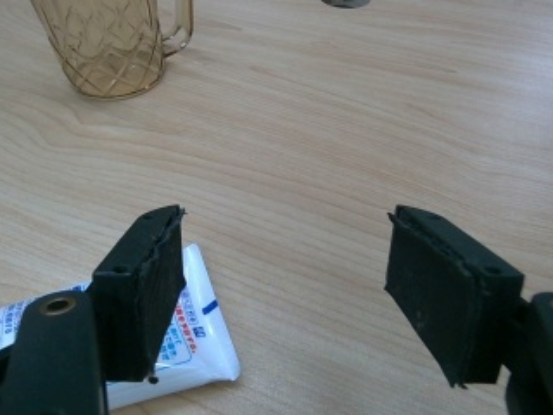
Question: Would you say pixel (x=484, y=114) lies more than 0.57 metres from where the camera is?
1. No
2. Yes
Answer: 1. No

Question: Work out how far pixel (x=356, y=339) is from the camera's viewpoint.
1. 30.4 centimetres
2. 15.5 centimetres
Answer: 2. 15.5 centimetres

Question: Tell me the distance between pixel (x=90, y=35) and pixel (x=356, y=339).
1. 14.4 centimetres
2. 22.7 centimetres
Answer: 2. 22.7 centimetres

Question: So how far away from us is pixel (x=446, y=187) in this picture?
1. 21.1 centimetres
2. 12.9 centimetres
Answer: 1. 21.1 centimetres

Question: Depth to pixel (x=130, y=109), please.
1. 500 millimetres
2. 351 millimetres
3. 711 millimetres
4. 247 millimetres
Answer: 4. 247 millimetres

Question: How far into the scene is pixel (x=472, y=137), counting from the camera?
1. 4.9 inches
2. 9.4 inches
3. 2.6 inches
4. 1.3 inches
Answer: 2. 9.4 inches

